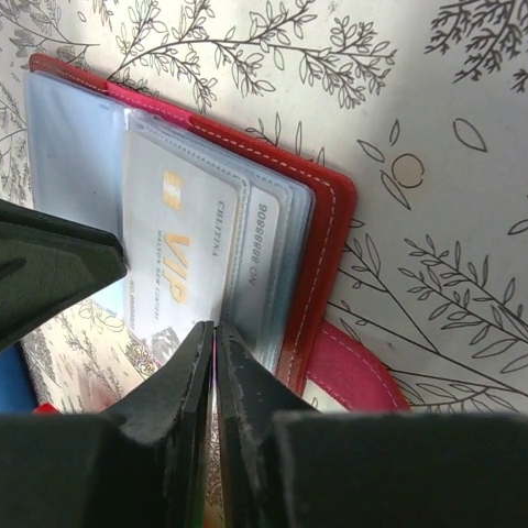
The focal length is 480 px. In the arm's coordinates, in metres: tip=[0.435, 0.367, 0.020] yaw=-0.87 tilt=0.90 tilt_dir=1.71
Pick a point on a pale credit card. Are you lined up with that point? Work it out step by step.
Pale credit card: pixel (182, 202)
Spot straight below the gripper: (244, 312)
Gap right in the picture ~ -0.016 m
Gap up in the picture ~ 0.037 m
Picture right, in the arm's axes = (cos(yaw), sin(yaw)) = (cos(-0.87), sin(-0.87)) = (0.645, -0.764)
Picture up, in the arm's axes = (-sin(yaw), cos(yaw)) = (0.764, 0.645)
Move = gap right * picture right + gap up * picture up = -0.016 * (0.645, -0.764) + 0.037 * (0.764, 0.645) = (0.018, 0.036) m
Goal = tip + move = (0.435, 0.367) + (0.018, 0.036) = (0.453, 0.403) m
Length of the move = sqrt(0.018**2 + 0.036**2) = 0.040 m
Lined up (within 0.02 m)? 0.040 >= 0.02, so no
